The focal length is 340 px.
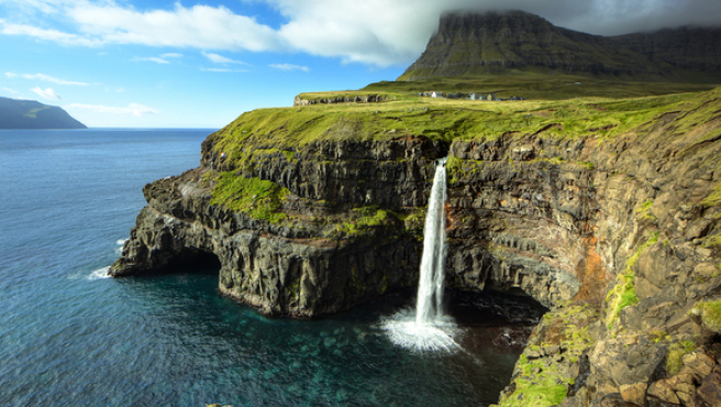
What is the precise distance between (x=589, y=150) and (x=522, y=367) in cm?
2740

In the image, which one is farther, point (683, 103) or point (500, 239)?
point (500, 239)

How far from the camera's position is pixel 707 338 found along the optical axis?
1474 centimetres

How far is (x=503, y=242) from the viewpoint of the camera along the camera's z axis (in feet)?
163

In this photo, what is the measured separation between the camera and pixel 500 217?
5007cm

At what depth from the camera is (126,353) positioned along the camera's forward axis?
40.6 m

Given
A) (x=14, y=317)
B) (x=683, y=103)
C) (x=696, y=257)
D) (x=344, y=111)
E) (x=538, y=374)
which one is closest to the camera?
(x=696, y=257)

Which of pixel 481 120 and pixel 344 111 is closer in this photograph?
pixel 481 120

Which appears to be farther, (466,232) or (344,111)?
(344,111)

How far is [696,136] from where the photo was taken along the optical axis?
28.5 meters

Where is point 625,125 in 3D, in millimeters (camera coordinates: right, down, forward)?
(29847, -8788, 39182)

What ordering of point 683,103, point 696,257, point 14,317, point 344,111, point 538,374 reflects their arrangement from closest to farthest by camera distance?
1. point 696,257
2. point 538,374
3. point 683,103
4. point 14,317
5. point 344,111

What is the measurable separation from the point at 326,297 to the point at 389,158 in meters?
23.4

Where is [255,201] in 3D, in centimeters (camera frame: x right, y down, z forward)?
(-1730, -32, 5452)

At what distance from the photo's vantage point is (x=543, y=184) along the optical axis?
148 feet

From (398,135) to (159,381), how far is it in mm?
45894

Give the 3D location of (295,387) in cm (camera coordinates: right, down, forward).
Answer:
(-724, 2011, 3689)

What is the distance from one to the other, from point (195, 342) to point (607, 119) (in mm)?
59460

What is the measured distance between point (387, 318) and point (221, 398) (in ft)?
76.9

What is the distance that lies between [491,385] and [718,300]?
26126mm

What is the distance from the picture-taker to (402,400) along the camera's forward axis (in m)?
35.0

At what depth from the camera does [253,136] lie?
67.7 metres

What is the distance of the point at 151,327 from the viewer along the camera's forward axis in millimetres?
46102
